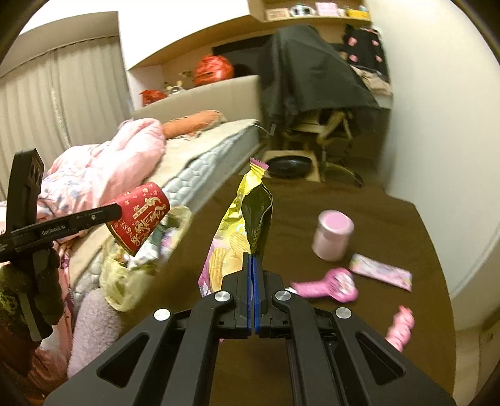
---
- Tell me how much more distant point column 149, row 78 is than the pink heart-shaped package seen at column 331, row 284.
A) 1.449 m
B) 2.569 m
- A
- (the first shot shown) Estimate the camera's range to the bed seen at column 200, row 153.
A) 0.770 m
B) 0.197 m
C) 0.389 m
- A
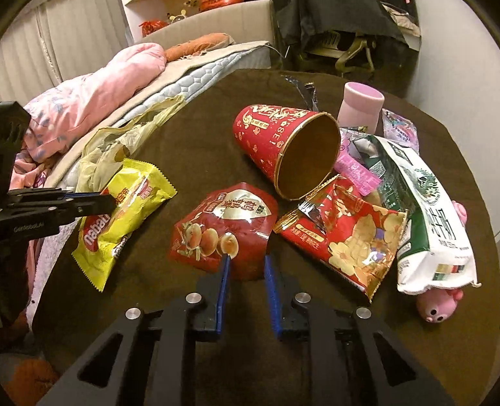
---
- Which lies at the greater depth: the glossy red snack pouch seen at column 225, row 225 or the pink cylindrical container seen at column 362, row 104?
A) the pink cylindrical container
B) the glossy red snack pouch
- A
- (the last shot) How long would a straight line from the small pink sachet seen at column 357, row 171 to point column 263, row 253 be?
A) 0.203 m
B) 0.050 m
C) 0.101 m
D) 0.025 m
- C
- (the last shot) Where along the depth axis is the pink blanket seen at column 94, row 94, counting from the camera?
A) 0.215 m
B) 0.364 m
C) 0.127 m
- B
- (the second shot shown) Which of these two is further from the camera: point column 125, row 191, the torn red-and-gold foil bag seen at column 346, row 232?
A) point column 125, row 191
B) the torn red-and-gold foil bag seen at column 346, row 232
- A
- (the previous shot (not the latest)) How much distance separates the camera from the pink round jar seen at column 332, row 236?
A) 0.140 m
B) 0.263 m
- B
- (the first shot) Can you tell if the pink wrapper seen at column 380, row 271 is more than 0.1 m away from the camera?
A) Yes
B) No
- A
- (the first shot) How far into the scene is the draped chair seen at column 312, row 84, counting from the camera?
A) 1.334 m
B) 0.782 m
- B
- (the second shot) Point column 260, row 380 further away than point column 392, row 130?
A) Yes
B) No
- B
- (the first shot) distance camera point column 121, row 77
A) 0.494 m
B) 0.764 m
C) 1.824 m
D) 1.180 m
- C
